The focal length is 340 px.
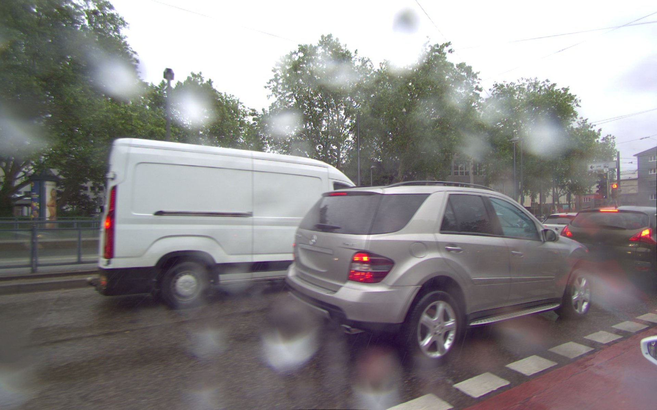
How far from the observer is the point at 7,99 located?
21.9 m

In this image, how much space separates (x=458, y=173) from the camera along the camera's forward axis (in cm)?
6370

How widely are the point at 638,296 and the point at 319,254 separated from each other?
6.43 m

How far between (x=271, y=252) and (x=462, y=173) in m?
64.0

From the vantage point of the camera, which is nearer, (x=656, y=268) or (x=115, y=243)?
(x=115, y=243)

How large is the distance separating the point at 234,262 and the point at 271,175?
152 cm

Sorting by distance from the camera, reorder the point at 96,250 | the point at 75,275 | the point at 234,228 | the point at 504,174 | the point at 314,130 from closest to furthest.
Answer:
the point at 96,250
the point at 234,228
the point at 314,130
the point at 75,275
the point at 504,174

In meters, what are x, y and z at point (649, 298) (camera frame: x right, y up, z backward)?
(5.78, -1.58, -6.10)

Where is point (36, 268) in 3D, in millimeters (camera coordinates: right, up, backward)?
(-5959, -1196, -6820)

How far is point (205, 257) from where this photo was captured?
16.8ft

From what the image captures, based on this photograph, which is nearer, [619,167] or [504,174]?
[619,167]

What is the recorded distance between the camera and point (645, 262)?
632cm

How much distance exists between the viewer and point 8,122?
22213 millimetres

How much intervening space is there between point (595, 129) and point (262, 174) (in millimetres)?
54971

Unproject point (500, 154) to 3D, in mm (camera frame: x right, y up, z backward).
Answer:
(24399, 7295, -48644)

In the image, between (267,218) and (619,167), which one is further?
(619,167)

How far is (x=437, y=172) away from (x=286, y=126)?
4612 centimetres

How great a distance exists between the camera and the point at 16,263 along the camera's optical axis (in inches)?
303

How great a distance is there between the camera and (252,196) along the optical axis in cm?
557

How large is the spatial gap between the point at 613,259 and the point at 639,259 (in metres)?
0.41

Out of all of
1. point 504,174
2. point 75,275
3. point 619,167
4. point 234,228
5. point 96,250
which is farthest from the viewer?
point 504,174

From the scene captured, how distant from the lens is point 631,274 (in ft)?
21.0

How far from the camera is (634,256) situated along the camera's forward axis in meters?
6.33
